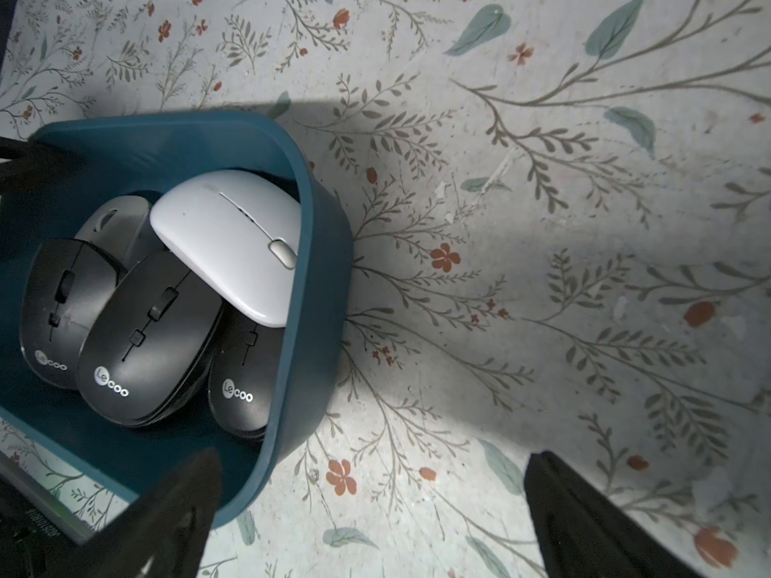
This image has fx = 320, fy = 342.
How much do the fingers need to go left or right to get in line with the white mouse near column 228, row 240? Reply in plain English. Roughly 68 millimeters left for the white mouse near column 228, row 240.
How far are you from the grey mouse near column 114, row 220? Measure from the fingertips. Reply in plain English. 224 millimeters in a straight line.
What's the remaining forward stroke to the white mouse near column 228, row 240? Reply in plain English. Roughly 76 millimeters ahead of the tips.
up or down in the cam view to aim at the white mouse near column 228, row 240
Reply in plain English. Direction: up.
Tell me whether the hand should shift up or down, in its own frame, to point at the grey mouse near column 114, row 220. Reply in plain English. To aim directly at the grey mouse near column 114, row 220, the end effector must shift, in its own frame, up.
